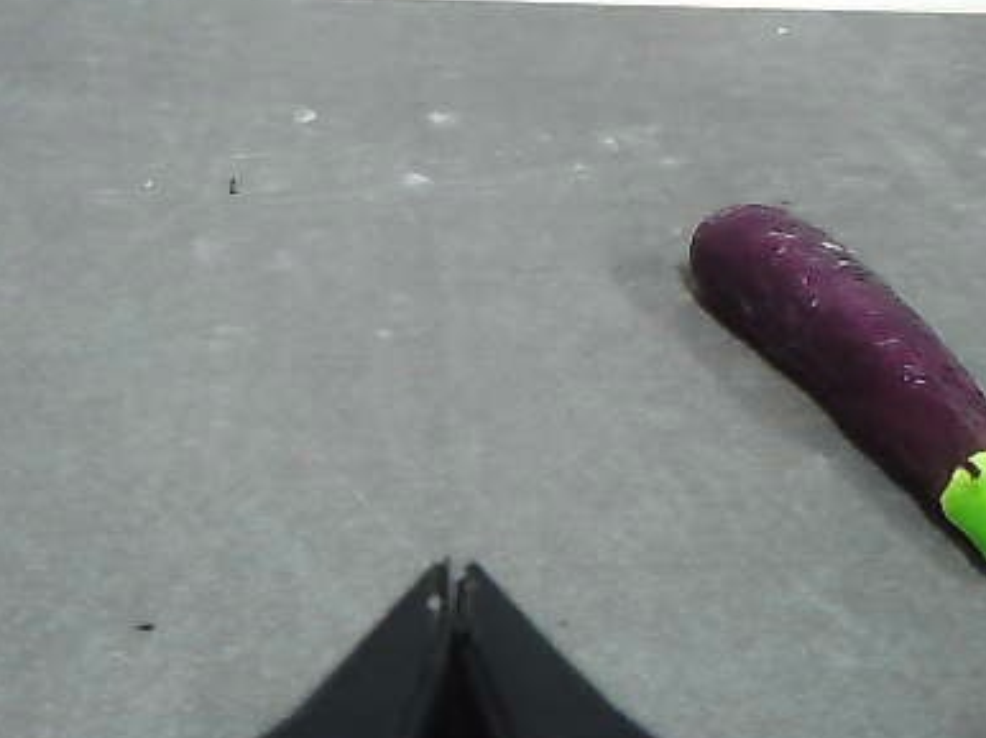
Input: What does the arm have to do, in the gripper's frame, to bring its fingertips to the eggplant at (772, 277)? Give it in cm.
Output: 10.6 to the right / 3.4 down / 25.7 forward
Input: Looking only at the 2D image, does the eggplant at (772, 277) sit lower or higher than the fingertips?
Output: higher
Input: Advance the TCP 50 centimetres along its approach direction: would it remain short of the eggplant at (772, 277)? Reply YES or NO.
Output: NO
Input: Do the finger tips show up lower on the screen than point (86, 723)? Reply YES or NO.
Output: NO
